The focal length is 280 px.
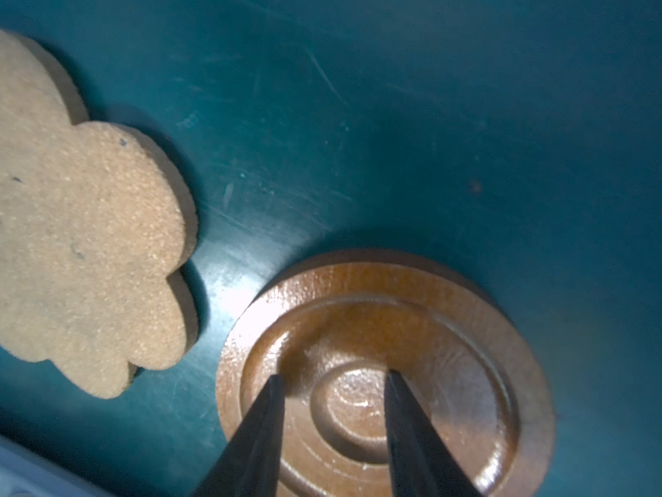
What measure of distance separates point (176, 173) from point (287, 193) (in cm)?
3.8

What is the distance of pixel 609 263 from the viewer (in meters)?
0.078

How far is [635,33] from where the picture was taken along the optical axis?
0.200 ft

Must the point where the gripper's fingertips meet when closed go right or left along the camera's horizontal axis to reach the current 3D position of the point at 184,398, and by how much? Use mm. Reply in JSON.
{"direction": "left", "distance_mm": 60}

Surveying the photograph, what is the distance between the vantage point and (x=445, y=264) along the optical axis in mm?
85

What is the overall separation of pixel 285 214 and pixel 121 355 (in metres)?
0.088

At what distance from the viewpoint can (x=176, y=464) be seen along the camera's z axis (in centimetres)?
13.6

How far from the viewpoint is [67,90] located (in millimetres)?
84

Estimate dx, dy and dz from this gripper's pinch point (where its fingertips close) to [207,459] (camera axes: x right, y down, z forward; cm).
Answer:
(-5.4, 4.4, 3.4)

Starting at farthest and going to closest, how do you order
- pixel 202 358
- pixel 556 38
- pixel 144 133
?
pixel 202 358, pixel 144 133, pixel 556 38

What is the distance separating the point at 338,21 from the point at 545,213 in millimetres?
74

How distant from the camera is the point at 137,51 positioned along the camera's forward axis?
79 millimetres

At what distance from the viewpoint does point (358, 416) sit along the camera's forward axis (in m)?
0.091

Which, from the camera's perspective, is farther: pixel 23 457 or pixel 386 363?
pixel 23 457

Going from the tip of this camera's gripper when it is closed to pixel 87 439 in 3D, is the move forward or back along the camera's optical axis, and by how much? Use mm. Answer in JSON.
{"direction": "forward", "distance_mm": 44}

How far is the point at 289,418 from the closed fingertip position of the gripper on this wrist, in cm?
1.4

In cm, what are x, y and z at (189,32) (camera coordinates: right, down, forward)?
(-4.0, -5.7, 7.5)

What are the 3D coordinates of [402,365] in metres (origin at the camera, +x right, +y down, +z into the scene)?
(0.021, 0.031, 0.083)

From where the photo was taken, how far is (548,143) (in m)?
0.071

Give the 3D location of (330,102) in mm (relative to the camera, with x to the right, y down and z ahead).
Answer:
(0, -38, 76)

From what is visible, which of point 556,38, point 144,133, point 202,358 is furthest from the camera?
point 202,358

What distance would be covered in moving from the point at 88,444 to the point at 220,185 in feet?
0.482

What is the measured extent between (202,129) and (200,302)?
0.190 feet

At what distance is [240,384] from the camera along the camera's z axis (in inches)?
3.63

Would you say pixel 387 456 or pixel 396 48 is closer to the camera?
pixel 396 48

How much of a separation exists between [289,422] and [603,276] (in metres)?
0.101

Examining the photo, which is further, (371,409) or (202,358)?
(202,358)
